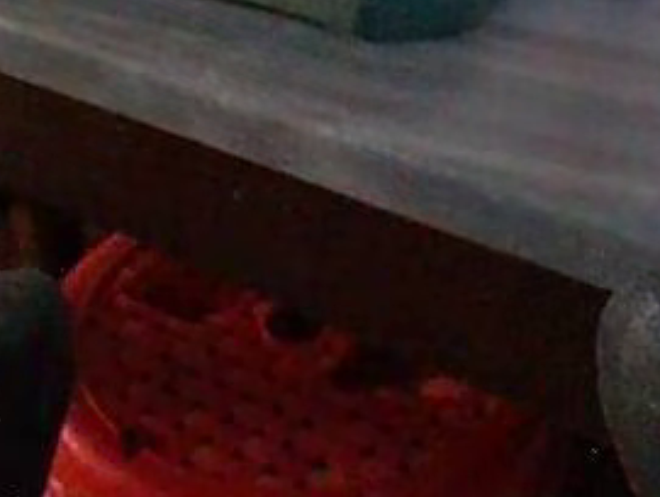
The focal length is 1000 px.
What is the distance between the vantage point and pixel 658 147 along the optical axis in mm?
249

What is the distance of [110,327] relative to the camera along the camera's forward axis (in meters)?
0.527

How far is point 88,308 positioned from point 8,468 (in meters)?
0.467

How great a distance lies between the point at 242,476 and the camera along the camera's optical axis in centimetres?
46.3

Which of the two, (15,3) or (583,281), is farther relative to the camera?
(15,3)

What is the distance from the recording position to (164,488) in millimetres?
475

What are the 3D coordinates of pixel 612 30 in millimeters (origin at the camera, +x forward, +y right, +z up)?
(301, 84, 65)

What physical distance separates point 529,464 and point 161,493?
0.612 ft

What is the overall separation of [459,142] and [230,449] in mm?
266

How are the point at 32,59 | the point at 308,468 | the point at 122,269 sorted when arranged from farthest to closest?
the point at 122,269 → the point at 308,468 → the point at 32,59

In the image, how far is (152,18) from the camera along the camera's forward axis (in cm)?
30.4

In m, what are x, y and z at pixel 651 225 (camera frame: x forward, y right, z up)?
(0.223, 0.071, 0.005)

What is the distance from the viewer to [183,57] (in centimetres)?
28.5

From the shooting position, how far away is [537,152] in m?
0.246

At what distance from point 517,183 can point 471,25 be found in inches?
3.19

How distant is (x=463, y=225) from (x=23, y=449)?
17.7cm

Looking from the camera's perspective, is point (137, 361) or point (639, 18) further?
point (137, 361)

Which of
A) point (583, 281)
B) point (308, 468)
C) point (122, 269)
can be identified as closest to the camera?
point (583, 281)

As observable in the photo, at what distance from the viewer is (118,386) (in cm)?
49.9

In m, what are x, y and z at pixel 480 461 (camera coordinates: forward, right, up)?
(0.479, 0.072, -0.103)

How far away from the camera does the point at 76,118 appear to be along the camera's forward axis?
0.328 meters

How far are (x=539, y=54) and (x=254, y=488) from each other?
26.0 cm
